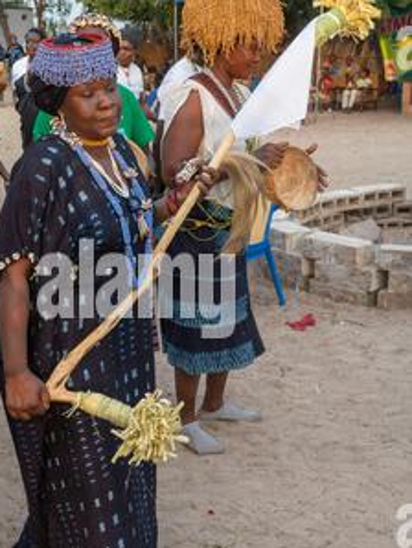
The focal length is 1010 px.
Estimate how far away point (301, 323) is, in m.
6.23
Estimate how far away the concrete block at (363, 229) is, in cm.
791.8
